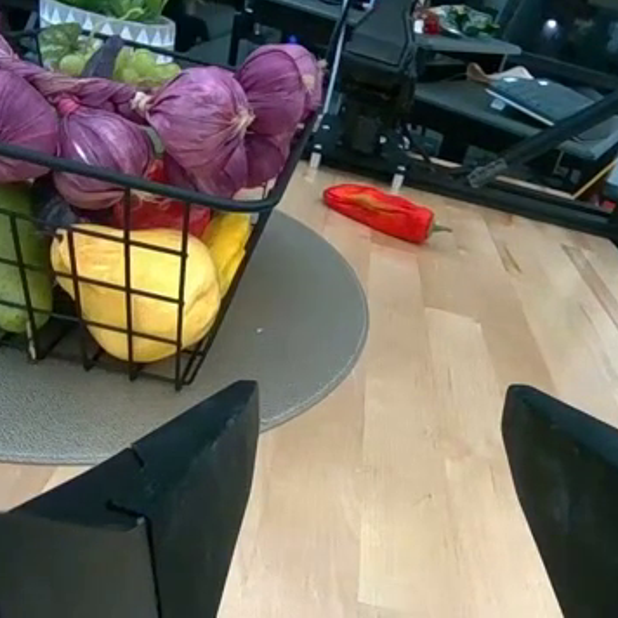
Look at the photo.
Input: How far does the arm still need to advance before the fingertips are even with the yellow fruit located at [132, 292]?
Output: 16.9cm
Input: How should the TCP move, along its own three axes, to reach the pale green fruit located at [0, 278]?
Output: 18.5cm left / 2.9cm down / 18.3cm forward
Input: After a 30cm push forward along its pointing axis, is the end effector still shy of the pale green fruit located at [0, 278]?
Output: no
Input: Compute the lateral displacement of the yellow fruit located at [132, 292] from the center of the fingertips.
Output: 11.1cm left
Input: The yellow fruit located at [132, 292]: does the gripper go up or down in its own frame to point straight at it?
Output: down
